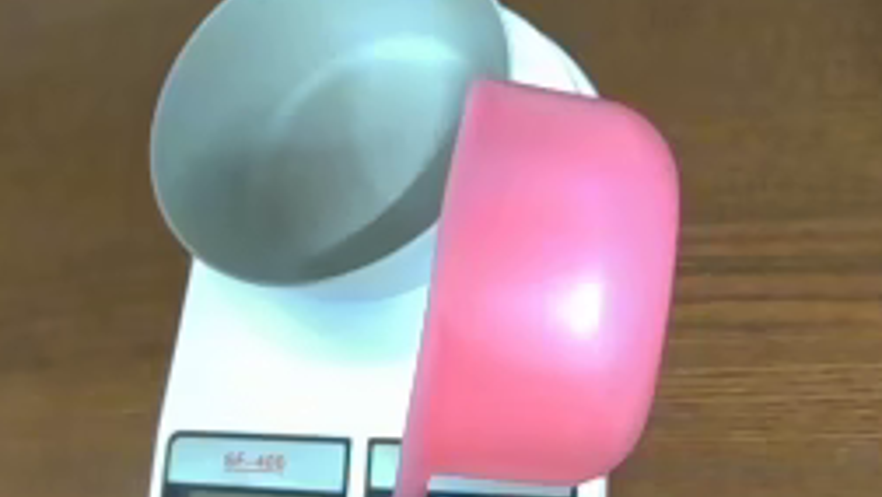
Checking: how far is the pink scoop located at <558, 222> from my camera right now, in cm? I'd estimate 10.8 cm.
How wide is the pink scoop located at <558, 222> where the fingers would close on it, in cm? Approximately 2.3 cm.
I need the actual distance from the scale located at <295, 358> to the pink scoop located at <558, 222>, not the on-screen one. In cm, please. 28.4 cm
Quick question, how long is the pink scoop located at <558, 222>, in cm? 3.8 cm end to end.
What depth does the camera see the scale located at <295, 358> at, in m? Estimated at 0.381 m.
